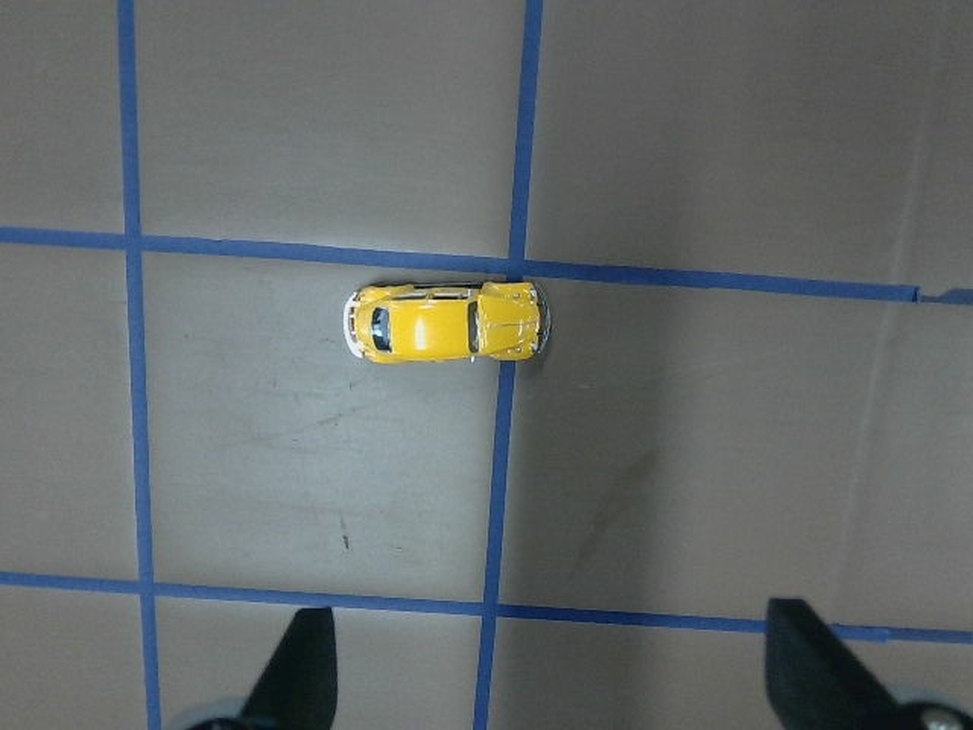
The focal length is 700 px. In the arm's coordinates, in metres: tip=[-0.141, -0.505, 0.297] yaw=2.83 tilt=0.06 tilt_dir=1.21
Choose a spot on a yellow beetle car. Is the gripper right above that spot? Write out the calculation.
Yellow beetle car: pixel (403, 323)
Where the gripper would land: (514, 377)
Offset right in the image ≈ -0.065 m
Offset up in the image ≈ 0.041 m
Image right, in the arm's axes = (cos(yaw), sin(yaw)) = (cos(2.83), sin(2.83)) = (-0.952, 0.307)
Image up, in the arm's axes = (-sin(yaw), cos(yaw)) = (-0.307, -0.952)
Move = offset right * image right + offset up * image up = -0.065 * (-0.952, 0.307) + 0.041 * (-0.307, -0.952) = (0.049, -0.059) m
New position = tip + move = (-0.141, -0.505) + (0.049, -0.059) = (-0.092, -0.564) m
Distance to move = sqrt(0.049^2 + (-0.059)^2) = 0.077 m
Lined up (within 0.02 m)? 0.077 >= 0.02, so no
